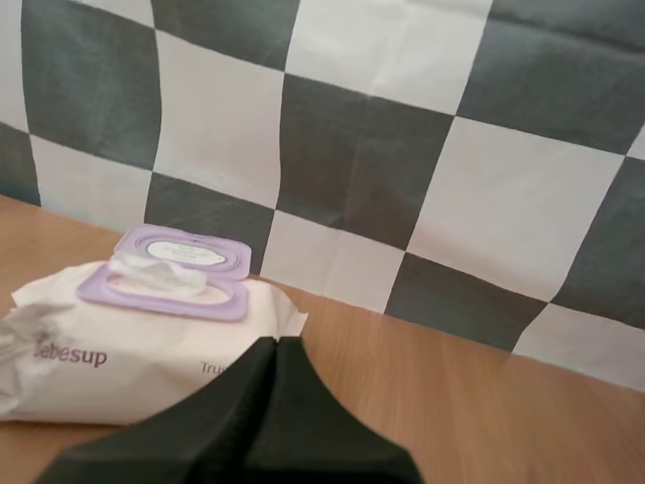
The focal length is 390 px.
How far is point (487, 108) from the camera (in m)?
0.34
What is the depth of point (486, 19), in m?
0.32
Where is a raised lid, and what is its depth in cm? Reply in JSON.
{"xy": [183, 251], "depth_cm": 35.0}
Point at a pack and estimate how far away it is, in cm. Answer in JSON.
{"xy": [141, 338], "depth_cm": 23.9}
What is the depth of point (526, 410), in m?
0.37
